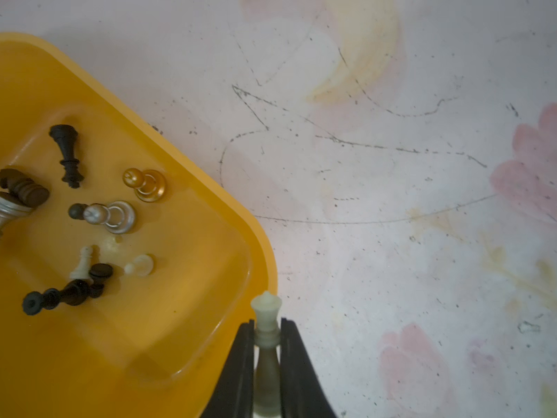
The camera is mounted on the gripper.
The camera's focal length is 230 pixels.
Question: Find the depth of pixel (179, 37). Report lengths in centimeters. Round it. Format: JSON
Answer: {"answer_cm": 21}

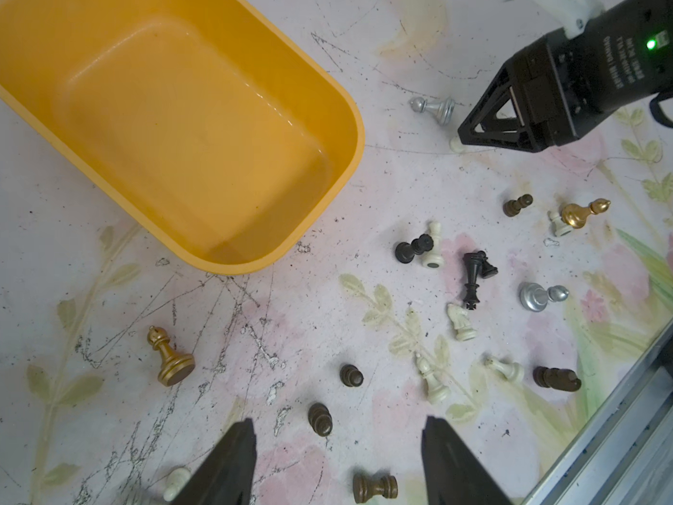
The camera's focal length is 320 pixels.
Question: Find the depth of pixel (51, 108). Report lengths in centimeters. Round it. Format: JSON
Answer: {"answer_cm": 25}

